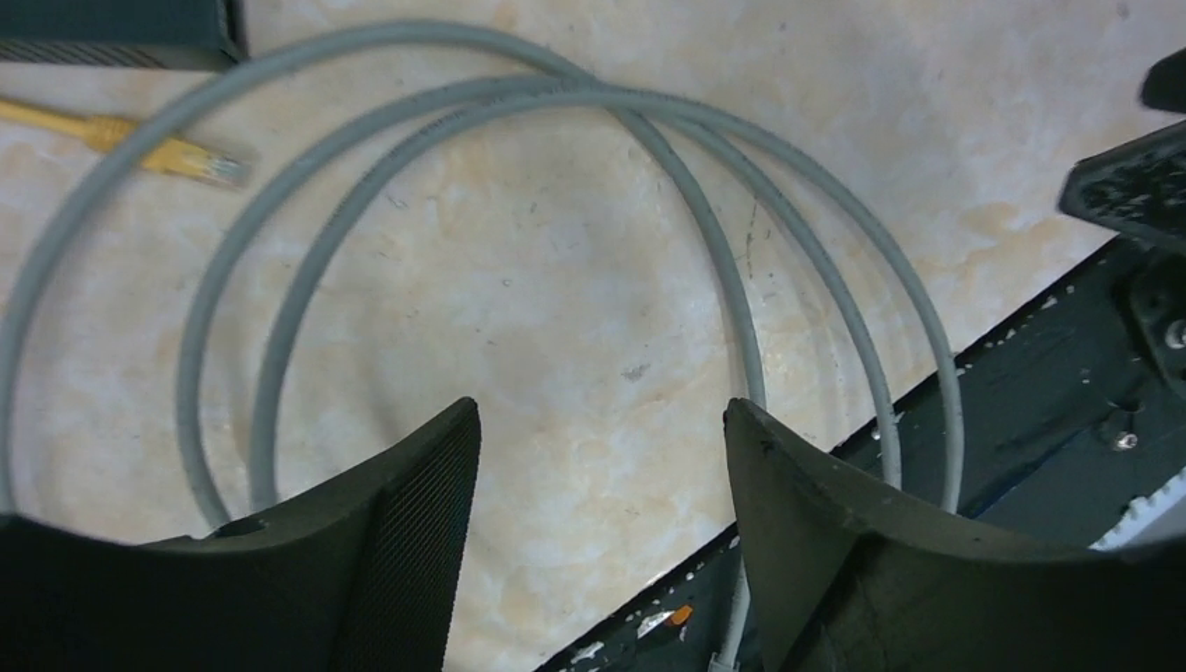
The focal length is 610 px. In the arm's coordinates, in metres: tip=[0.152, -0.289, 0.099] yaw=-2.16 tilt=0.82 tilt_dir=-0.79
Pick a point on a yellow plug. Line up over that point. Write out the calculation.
Yellow plug: at (183, 160)
Spot straight below the gripper: (557, 373)
Gap right in the image ≈ -0.120 m
Gap up in the image ≈ 0.071 m
Image right, in the arm's axes = (cos(yaw), sin(yaw)) = (cos(-2.16), sin(-2.16)) = (-0.556, -0.831)
Image up, in the arm's axes = (-sin(yaw), cos(yaw)) = (0.831, -0.556)
Move = gap right · image right + gap up · image up = -0.120 · (-0.556, -0.831) + 0.071 · (0.831, -0.556) = (0.126, 0.060) m
New position = tip + move = (0.152, -0.289) + (0.126, 0.060) = (0.278, -0.229) m
Length of the move = √(0.126² + 0.060²) = 0.140 m
Lined up to begin with (within 0.02 m)? 0.140 ≥ 0.02, so no
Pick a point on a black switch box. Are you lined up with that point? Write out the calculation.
Black switch box: at (129, 34)
Spot straight below the gripper: (557, 373)
Gap right in the image ≈ -0.123 m
Gap up in the image ≈ 0.102 m
Image right, in the arm's axes = (cos(yaw), sin(yaw)) = (cos(-2.16), sin(-2.16)) = (-0.556, -0.831)
Image up, in the arm's axes = (-sin(yaw), cos(yaw)) = (0.831, -0.556)
Move = gap right · image right + gap up · image up = -0.123 · (-0.556, -0.831) + 0.102 · (0.831, -0.556) = (0.153, 0.046) m
New position = tip + move = (0.152, -0.289) + (0.153, 0.046) = (0.305, -0.243) m
Length of the move = √(0.153² + 0.046²) = 0.160 m
Lined up (within 0.02 m)? 0.160 ≥ 0.02, so no
